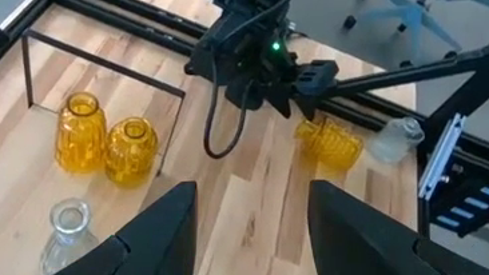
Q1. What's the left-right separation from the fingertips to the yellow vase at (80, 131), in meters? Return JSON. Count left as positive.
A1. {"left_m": 0.171}

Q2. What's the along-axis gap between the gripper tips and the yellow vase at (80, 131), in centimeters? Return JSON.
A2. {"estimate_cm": 36.8}

